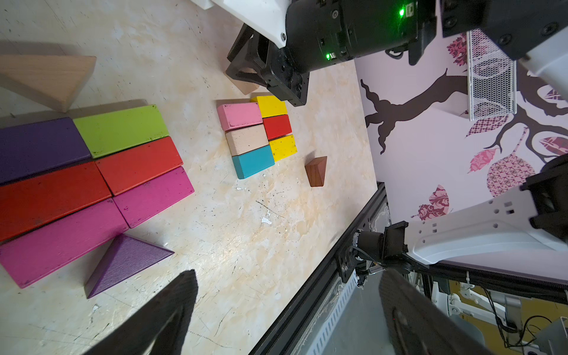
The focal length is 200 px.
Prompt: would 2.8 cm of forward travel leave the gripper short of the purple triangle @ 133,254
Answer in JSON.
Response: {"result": true}

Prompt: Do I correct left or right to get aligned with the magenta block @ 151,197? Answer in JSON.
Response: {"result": "left"}

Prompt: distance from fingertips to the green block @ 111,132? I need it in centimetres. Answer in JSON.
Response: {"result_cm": 17.6}

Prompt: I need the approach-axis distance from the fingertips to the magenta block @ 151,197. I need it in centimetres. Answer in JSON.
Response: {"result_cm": 8.7}

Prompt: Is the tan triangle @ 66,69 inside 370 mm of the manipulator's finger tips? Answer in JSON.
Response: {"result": true}

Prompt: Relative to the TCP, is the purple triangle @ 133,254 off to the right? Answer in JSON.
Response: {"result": false}

